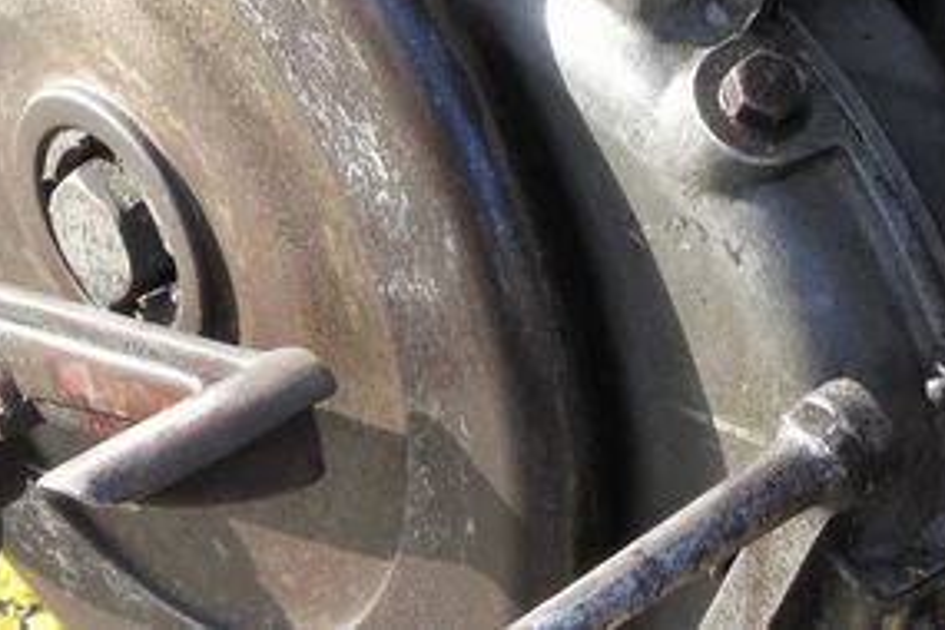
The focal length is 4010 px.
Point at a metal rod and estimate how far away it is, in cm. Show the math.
Pixel: (193, 432)
Edge pixels: (38, 489), (329, 369)
Span in pixels = √((329 - 38)² + (489 - 369)²) = 315 px
Actual span ≈ 8.4 cm
Distance from the camera = focal length · actual span / span in pixels = 4010 · 8.4 / 315 = 106.9 cm
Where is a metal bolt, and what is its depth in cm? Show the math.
Pixel: (107, 237)
Edge pixels: (81, 167), (137, 303)
Span in pixels = √((137 - 81)² + (303 - 167)²) = 147 px
Actual span ≈ 4.3 cm
Distance from the camera = focal length · actual span / span in pixels = 4010 · 4.3 / 147 = 117.3 cm
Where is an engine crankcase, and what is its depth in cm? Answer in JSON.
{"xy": [734, 130], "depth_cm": 103.6}
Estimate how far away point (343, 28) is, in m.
1.050
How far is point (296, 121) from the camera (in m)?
1.084
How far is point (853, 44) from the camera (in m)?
1.070
